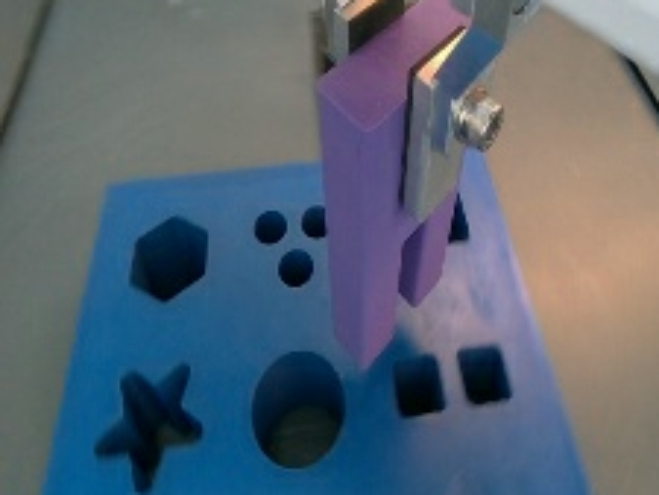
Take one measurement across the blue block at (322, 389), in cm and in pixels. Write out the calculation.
Physical span ≈ 22.6 cm
Opposite edges: (68, 389), (555, 389)
Span in pixels = 555 - 68 = 487 px
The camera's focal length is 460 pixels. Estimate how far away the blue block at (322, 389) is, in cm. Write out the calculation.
Depth = focal length · physical span / span in pixels = 460 · 22.6 / 487 = 21.3 cm
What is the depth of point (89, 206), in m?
0.323
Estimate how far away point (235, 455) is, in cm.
19.7
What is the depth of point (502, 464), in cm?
20.0
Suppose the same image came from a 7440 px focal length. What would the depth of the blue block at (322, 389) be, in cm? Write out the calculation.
Depth = focal length · physical span / span in pixels = 7440 · 22.6 / 487 = 345.3 cm
